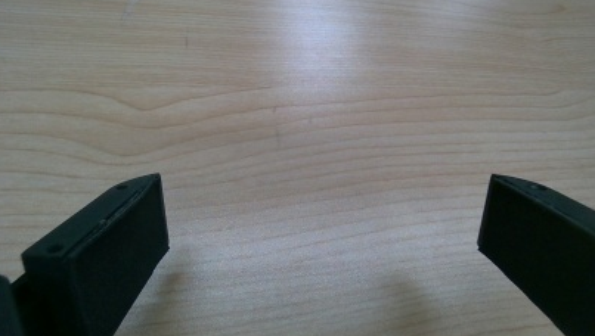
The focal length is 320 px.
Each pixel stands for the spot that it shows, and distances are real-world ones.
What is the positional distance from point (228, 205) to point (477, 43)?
18.5 cm

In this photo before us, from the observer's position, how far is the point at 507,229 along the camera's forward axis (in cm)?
8.3

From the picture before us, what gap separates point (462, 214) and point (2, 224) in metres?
0.165

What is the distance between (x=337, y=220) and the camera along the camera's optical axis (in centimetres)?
12.0

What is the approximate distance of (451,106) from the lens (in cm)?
16.3

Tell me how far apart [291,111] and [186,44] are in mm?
70

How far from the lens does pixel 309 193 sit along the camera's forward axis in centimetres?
12.5

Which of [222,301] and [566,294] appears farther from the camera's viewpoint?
[222,301]

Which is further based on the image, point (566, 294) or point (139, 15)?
point (139, 15)

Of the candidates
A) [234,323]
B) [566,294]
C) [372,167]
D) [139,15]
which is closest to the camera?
[566,294]

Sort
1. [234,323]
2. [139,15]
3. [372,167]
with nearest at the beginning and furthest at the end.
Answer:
[234,323] → [372,167] → [139,15]

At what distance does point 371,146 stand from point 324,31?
3.37 inches

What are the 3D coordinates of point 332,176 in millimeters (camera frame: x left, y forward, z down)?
(-14, 131, 3)

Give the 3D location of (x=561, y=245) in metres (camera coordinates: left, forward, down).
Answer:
(-0.056, 0.068, 0.016)

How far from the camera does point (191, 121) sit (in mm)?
138

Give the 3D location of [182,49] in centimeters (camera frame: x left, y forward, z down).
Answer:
(6.0, 16.4, -6.2)

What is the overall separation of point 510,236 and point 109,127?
0.145 meters

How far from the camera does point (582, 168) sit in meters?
0.149

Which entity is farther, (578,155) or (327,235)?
(578,155)

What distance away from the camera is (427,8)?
21.8 cm

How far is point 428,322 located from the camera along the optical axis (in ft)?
0.338

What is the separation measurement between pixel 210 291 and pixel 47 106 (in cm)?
10.7

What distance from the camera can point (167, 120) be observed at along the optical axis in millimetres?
137
